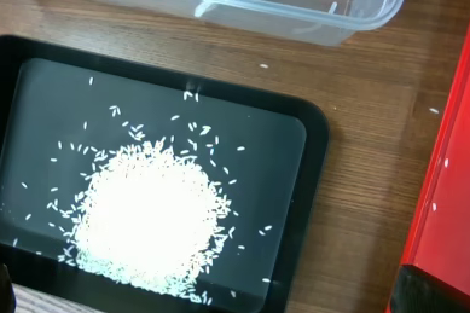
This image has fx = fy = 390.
**Question:** Is the black tray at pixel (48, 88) right of the gripper or left of it?
**Answer:** left

**Question:** How far forward of the tool tip is the black tray, along the tool axis?
**Answer:** 24.8 cm

